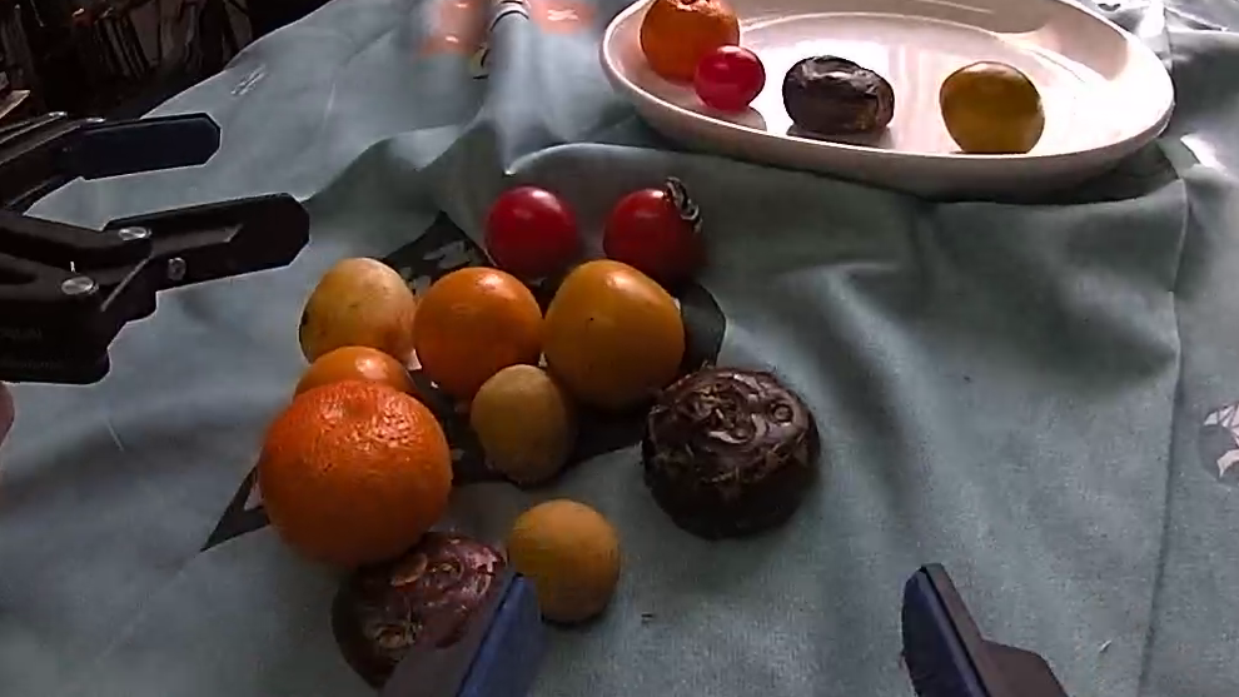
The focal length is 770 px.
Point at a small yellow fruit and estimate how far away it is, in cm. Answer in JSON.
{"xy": [565, 557], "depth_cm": 15.6}
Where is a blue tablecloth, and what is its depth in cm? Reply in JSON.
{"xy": [1175, 573], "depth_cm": 15.5}
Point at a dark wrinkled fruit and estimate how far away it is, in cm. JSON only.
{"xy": [406, 592], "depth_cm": 14.7}
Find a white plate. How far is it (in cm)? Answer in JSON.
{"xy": [1100, 41], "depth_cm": 32.8}
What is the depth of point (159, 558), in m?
0.18
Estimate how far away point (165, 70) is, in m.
1.51
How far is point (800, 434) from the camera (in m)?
0.18
